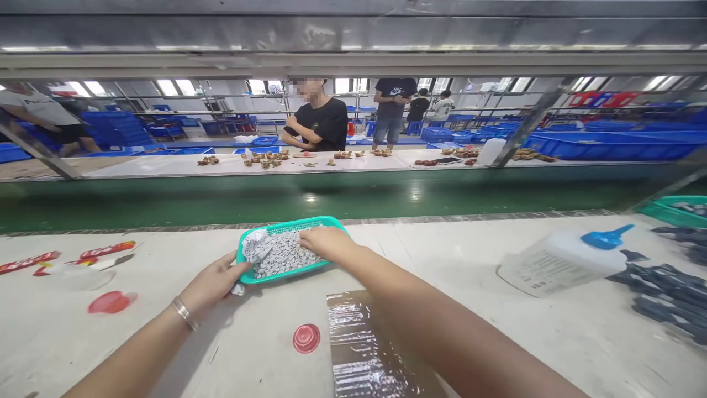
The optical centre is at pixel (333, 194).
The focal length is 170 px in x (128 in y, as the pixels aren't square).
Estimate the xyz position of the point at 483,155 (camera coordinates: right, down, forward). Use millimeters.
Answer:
(775, -268, 897)

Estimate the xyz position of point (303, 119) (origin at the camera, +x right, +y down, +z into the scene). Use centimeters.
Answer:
(-21.9, -68.7, 120.2)

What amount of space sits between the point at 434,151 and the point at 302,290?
1.259 meters

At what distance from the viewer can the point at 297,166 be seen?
917 millimetres

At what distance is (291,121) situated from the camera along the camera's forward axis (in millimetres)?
1214

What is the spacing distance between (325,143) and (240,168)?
23.23 inches

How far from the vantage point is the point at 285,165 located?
36.49 inches

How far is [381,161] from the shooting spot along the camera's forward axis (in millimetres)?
975

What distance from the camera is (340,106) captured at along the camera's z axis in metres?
1.125

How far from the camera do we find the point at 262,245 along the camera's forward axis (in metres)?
0.368

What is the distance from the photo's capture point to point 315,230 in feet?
1.038

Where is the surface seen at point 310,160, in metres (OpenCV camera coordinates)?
(-0.137, -0.260, 0.987)

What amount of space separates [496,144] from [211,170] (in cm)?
142.7

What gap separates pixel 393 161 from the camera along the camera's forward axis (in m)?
0.964

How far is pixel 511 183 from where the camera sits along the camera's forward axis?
1.017 m
